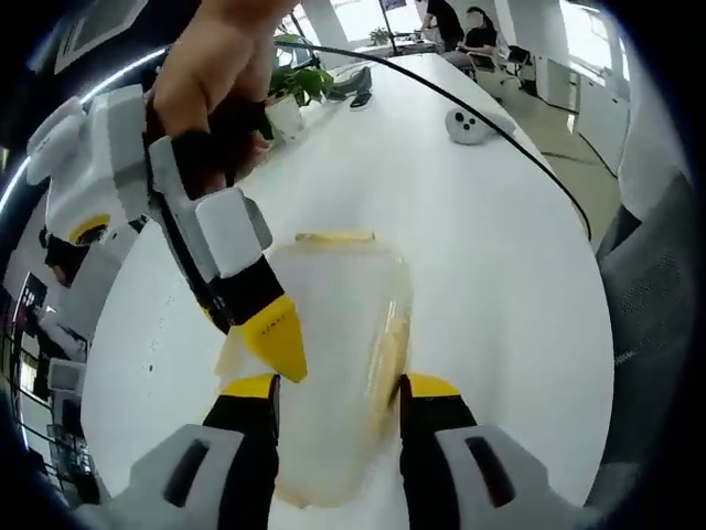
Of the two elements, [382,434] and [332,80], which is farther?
[332,80]

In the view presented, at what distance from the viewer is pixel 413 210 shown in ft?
0.842

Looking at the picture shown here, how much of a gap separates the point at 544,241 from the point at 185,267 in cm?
32.4

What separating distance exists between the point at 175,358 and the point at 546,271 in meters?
0.467

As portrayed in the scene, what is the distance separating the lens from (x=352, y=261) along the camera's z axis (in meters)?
0.244

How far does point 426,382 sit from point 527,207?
0.799 ft

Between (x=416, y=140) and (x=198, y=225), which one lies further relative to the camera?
(x=416, y=140)

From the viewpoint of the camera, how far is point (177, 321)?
0.288 meters

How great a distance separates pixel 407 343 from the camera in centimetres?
18.1

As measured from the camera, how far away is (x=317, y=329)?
21.4cm

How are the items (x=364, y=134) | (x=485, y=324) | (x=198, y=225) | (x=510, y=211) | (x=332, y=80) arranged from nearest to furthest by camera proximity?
(x=198, y=225), (x=485, y=324), (x=510, y=211), (x=364, y=134), (x=332, y=80)

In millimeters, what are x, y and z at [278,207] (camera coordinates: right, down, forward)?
(-110, -94, 344)

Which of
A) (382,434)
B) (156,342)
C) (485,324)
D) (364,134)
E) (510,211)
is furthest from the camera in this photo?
(364,134)

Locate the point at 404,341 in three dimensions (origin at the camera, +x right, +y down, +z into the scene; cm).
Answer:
(4.5, 6.1, 18.2)

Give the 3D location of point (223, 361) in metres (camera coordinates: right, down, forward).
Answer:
(-0.142, 0.106, 0.221)

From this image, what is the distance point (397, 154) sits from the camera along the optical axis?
329 mm

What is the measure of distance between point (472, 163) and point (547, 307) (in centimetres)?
21.8

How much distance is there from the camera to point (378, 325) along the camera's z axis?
0.198 metres

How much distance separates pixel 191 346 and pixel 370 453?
0.260m

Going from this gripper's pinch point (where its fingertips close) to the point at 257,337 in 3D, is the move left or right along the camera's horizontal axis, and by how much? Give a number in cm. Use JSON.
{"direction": "left", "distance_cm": 3.0}

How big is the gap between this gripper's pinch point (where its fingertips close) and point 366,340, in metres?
0.073

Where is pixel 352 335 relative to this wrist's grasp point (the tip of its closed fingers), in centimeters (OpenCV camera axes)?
(0.5, 0.9, 7.7)

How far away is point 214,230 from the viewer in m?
0.067

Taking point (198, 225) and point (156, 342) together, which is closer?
point (198, 225)

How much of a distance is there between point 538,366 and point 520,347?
2.6cm

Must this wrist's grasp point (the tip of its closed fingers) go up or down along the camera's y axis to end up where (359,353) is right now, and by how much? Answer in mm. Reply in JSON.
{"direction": "down", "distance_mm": 23}

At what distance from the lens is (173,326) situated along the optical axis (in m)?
0.286
